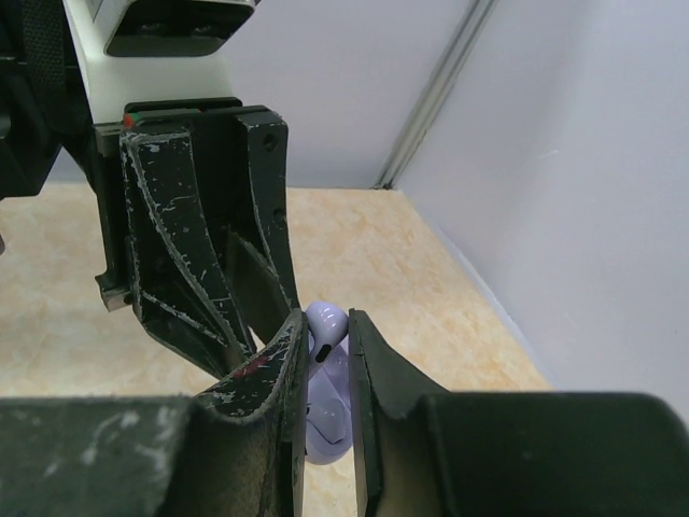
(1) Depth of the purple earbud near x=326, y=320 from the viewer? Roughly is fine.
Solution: About 14 cm
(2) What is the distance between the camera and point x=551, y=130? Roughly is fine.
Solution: About 64 cm
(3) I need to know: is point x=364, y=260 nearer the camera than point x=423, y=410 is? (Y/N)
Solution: N
